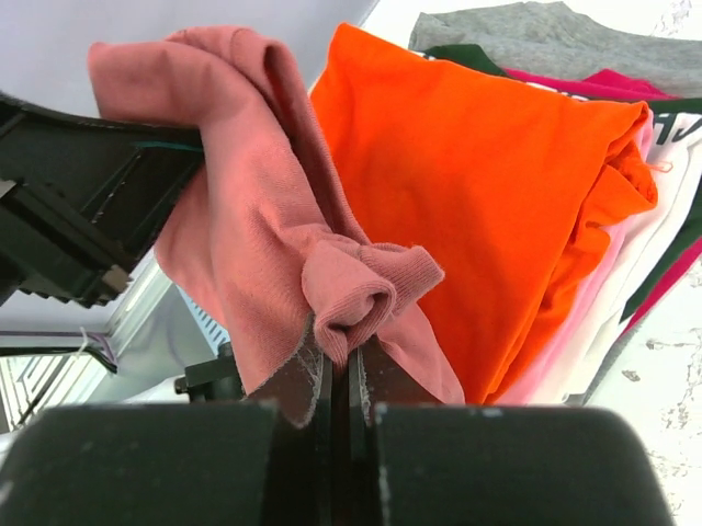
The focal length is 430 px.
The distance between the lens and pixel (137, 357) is 595 millimetres.
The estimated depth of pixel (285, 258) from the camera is 143 millimetres.
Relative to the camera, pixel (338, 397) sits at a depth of 84 millimetres.
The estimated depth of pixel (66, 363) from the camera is 664 millimetres.
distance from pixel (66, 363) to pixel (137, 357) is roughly 165 millimetres
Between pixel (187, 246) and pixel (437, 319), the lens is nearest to pixel (187, 246).
